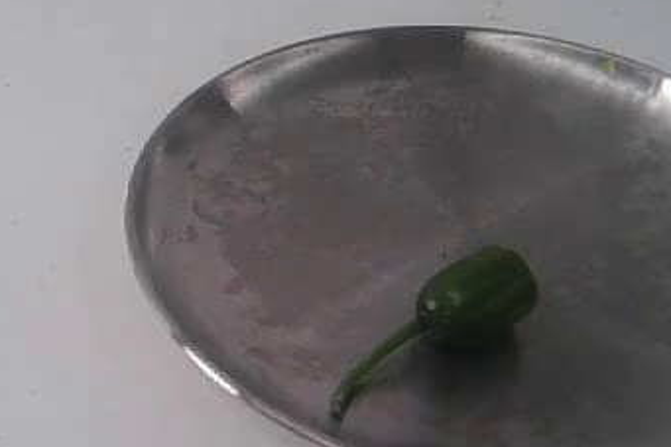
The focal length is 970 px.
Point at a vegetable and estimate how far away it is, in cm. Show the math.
Position in the image: (481, 290)
Edge pixels: (357, 362), (533, 274)
Apparent size = sqrt((533 - 357)^2 + (362 - 274)^2) = 197 px
Actual size ≈ 6.5 cm
Distance from the camera = focal length * actual size / apparent size = 970 * 6.5 / 197 = 32.0 cm
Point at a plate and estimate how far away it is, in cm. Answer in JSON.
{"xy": [609, 168], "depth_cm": 38.6}
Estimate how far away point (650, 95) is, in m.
0.412
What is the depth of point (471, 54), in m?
0.444
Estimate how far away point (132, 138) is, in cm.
41.5
